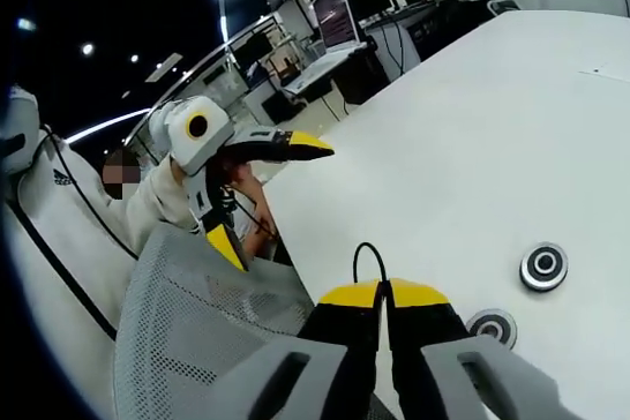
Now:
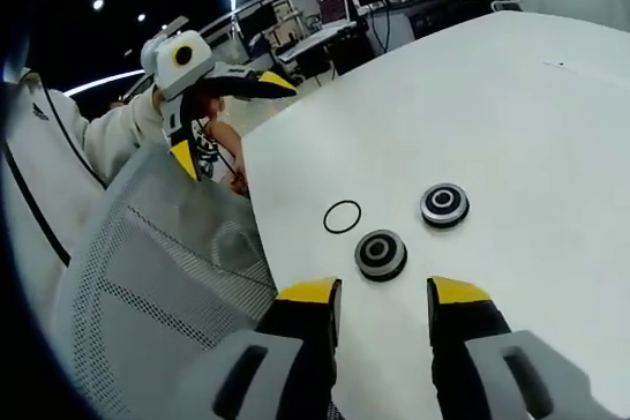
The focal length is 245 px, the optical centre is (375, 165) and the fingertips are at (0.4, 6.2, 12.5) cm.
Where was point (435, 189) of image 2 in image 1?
[537, 251]
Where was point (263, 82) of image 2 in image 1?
[295, 145]
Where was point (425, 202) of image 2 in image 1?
[526, 266]
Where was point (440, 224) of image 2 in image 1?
[540, 290]
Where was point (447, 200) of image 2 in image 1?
[549, 264]
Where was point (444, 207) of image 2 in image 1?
[547, 272]
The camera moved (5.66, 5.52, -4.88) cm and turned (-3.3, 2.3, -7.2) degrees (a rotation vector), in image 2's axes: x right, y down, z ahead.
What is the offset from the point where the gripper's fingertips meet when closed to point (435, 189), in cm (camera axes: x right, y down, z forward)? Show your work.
In image 1: (537, 251)
Lens distortion: too large to triangulate
Depth by eye: about 21.8 cm
Right of the camera: about 5.5 cm
Down from the camera: about 2.2 cm
Offset = (right, down, depth) - fingertips = (5.5, 2.2, 21.8) - (0.4, 6.2, 12.5) = (5.1, -4.0, 9.3) cm
Between the fingers? no
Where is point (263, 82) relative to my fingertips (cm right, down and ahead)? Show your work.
In image 1: (295, 145)
Lens distortion: too large to triangulate
Depth by eye: about 24.2 cm
Right of the camera: about -12.4 cm
Down from the camera: about -9.2 cm
Offset = (right, down, depth) - fingertips = (-12.4, -9.2, 24.2) - (0.4, 6.2, 12.5) = (-12.8, -15.4, 11.7) cm
Between the fingers? no
